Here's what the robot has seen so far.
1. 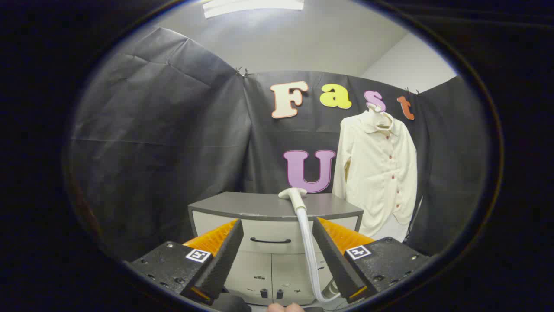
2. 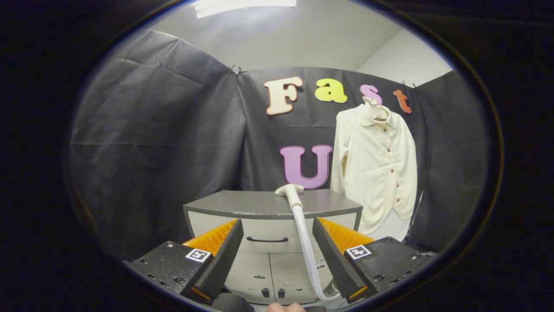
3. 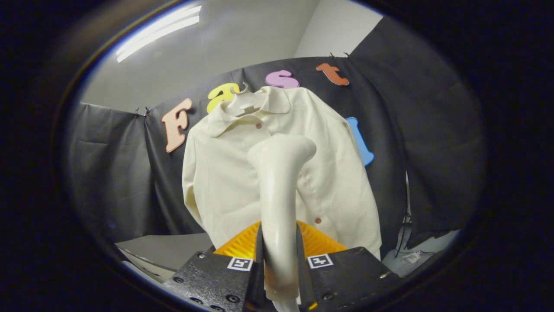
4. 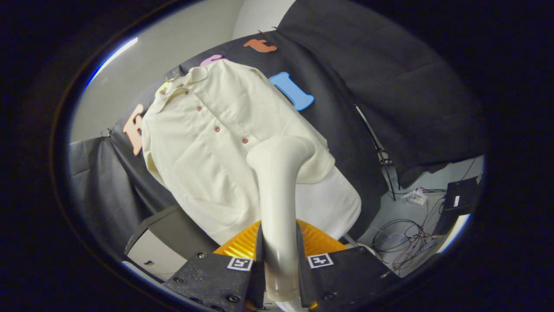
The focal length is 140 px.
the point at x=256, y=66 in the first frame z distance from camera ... 105.4 cm
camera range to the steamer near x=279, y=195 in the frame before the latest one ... 12.6 cm
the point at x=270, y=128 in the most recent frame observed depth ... 33.8 cm
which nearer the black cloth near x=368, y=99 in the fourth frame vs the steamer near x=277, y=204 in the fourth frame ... the steamer
